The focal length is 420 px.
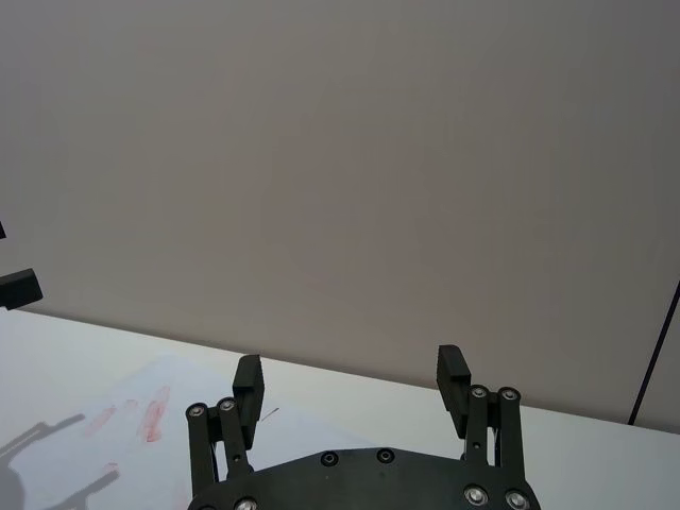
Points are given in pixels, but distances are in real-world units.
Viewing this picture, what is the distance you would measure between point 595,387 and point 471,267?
7.12 inches

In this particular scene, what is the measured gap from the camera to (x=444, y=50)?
323 mm

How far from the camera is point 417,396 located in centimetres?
42.9

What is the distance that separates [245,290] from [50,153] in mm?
255

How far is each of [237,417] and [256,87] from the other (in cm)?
31.0

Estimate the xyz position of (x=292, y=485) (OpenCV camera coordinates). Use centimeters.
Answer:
(-1.1, 5.2, 9.4)

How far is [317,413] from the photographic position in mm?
404

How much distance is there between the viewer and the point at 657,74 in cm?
29.9

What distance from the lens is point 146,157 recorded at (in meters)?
0.419

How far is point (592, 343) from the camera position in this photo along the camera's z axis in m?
0.394

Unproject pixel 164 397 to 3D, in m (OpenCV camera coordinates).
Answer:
(-0.178, 0.143, 0.415)

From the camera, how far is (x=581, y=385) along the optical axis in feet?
1.360

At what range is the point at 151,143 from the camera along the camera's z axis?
41.2cm

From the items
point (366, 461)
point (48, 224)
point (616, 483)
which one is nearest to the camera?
point (366, 461)

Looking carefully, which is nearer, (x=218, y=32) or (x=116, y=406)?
(x=218, y=32)

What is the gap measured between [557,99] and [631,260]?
15.3cm

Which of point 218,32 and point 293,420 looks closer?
point 218,32

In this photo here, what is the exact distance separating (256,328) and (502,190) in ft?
0.972

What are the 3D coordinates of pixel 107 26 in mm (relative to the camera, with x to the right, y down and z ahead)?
(-214, -209, 377)

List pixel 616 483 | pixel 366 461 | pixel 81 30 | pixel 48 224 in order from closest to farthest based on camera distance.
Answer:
pixel 366 461 → pixel 616 483 → pixel 81 30 → pixel 48 224

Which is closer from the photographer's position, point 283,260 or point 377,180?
point 377,180

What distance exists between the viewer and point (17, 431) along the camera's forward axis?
37.0cm

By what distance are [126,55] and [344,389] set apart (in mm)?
386
